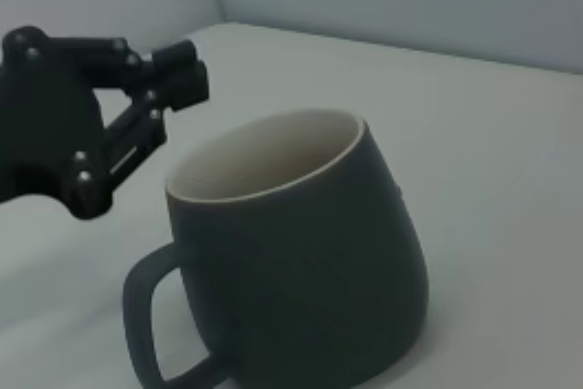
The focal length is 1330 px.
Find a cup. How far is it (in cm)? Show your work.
Location: (293, 256)
Opposite edges: (124, 299), (415, 226)
Size in the image = √((415 - 124)² + (299 - 226)²) = 300 px
Real size ≈ 11.4 cm
Distance = focal length · real size / size in the image = 1330 · 11.4 / 300 = 50.5 cm
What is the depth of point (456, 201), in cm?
61.6
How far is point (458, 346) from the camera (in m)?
0.504
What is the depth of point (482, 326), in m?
0.511
